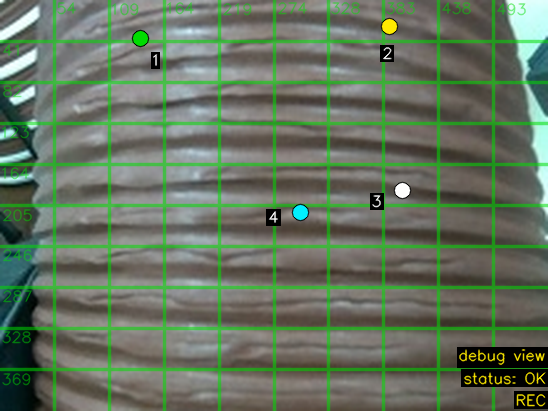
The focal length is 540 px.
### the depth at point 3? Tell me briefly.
Somewhere near 2.2 inches.

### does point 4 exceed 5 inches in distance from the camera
no

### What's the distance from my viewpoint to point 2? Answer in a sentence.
I'd say 2.4 inches.

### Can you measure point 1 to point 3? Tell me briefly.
About 1.3 inches apart.

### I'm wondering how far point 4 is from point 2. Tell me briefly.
Just about 0.9 inches.

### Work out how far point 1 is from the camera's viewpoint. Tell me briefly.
Depth: 2.4 inches.

